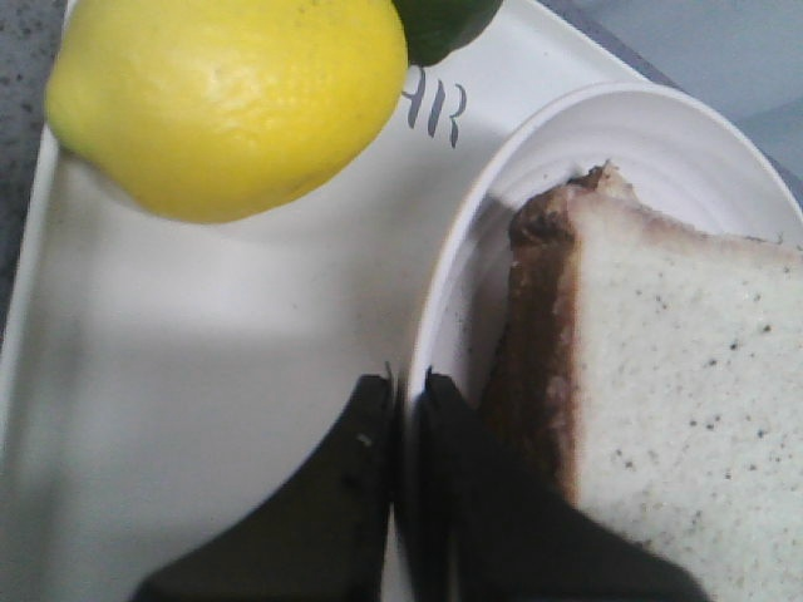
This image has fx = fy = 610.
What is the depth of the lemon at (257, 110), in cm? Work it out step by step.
Real size ≈ 7.6 cm
Opposite edges: (47, 110), (392, 110)
Apparent size = 392 - 47 = 345 px
Depth = focal length * real size / apparent size = 610 * 7.6 / 345 = 13.4 cm
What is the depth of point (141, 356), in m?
0.15
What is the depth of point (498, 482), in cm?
8.1
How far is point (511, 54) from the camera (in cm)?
28.8
